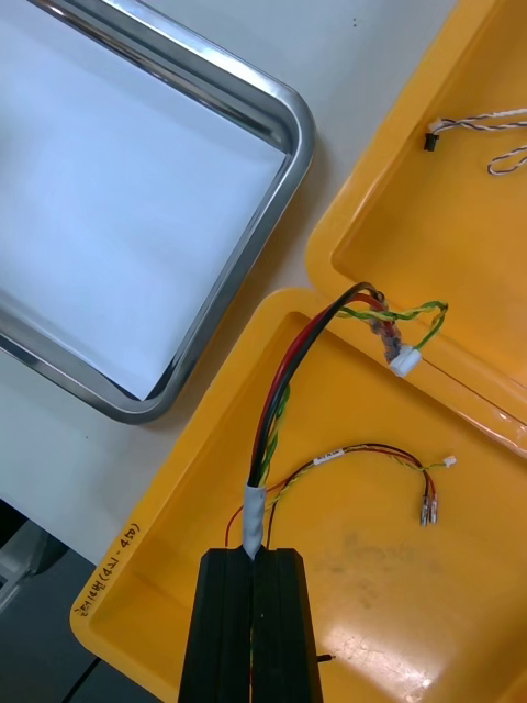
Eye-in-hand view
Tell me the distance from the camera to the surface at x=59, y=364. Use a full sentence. In this image, the depth of the surface at x=59, y=364 is roughly 331mm.
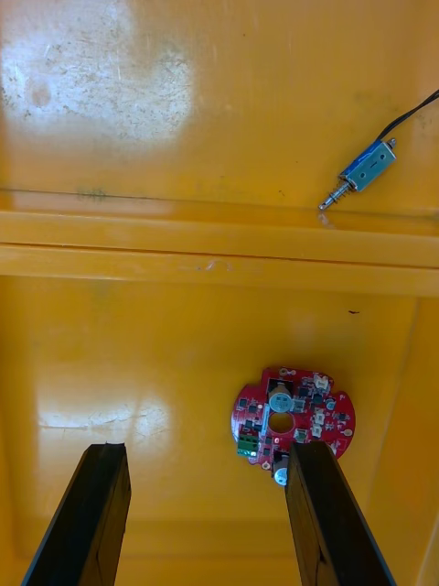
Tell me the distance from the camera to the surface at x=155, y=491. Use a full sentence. In this image, the depth of the surface at x=155, y=491 is roughly 297mm.
